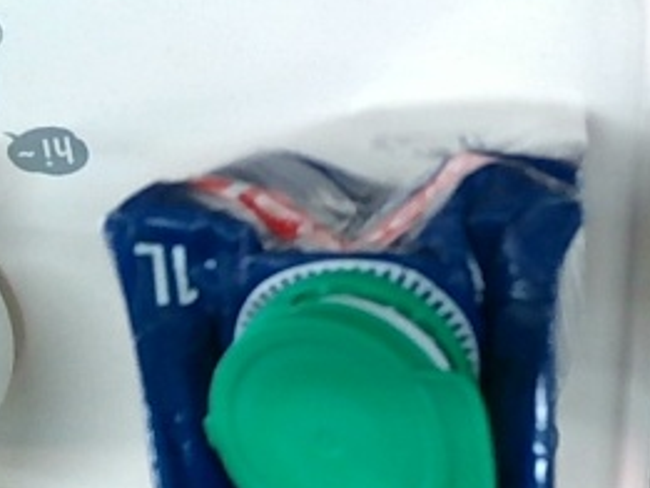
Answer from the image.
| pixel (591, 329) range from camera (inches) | 11.8 |
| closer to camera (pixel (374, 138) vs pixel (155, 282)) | pixel (155, 282) |
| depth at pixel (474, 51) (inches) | 11.5 |
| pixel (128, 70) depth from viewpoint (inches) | 12.7 |
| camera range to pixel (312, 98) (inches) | 12.1 |
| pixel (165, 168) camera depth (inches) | 12.8 |
